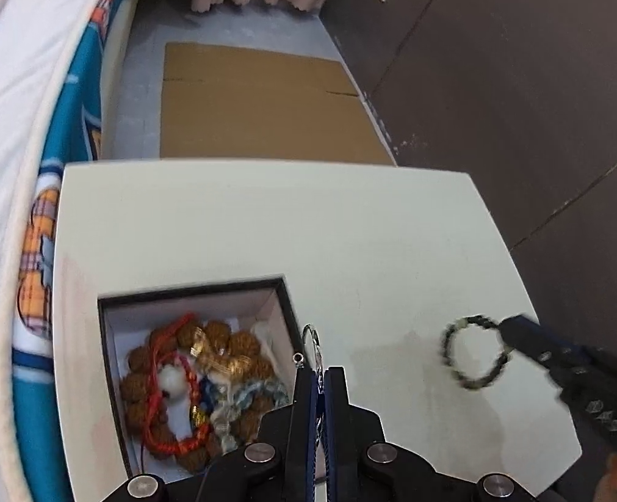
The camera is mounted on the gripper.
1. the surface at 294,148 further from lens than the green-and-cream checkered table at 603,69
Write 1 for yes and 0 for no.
not in the image
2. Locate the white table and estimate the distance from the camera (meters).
376,236, 0.337 metres
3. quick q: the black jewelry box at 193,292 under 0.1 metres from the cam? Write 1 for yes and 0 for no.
0
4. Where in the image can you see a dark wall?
589,71
